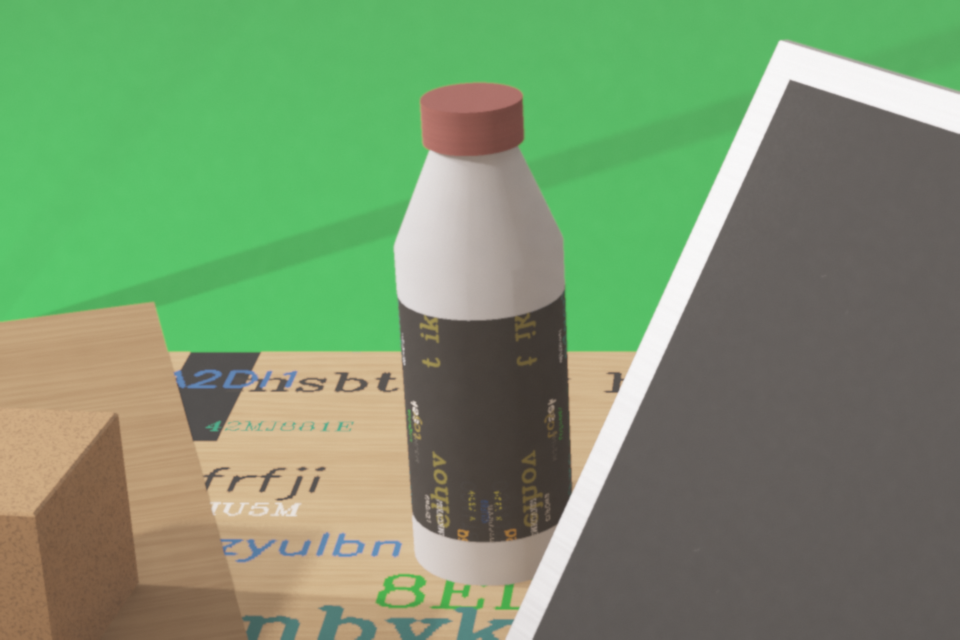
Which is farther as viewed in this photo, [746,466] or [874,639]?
[746,466]

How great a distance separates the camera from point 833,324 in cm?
49.6

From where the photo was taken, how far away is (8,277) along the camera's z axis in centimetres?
265.6

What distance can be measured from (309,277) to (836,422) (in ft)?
7.023

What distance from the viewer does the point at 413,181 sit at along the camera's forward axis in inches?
114.69

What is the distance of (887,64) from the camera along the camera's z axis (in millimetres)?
3308

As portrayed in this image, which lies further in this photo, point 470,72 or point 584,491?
point 470,72

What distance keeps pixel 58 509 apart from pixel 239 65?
2901 millimetres

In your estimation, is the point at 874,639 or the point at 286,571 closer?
the point at 874,639

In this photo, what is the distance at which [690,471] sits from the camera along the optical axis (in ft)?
1.692

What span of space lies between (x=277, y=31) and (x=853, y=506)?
3.246m

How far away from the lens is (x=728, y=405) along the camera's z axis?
0.513 metres

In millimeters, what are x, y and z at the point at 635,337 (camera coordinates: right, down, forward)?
(169, 19, 2395)

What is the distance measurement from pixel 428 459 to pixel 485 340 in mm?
47

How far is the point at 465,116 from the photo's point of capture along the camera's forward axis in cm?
62.9

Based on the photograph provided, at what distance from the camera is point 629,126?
10.131 feet

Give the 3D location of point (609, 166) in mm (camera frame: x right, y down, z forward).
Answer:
(172, -204, 2932)
